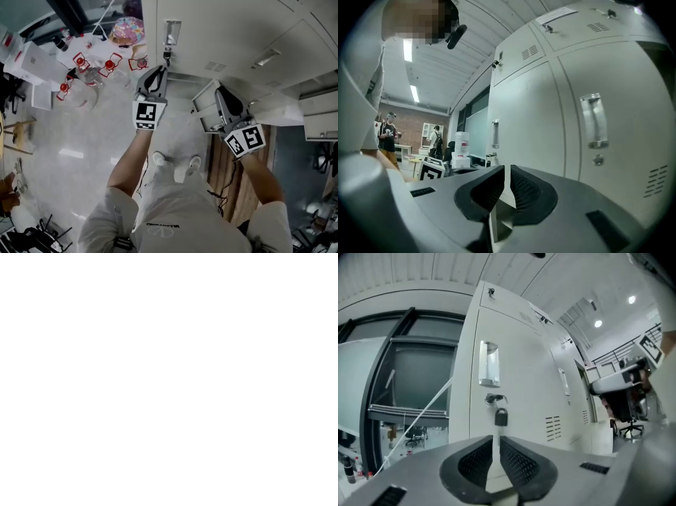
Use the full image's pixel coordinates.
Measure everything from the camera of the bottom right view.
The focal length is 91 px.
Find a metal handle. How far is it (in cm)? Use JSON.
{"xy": [488, 364], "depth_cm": 17.7}
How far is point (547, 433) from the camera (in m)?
0.194
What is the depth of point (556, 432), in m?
0.209
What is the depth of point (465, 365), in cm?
15.5
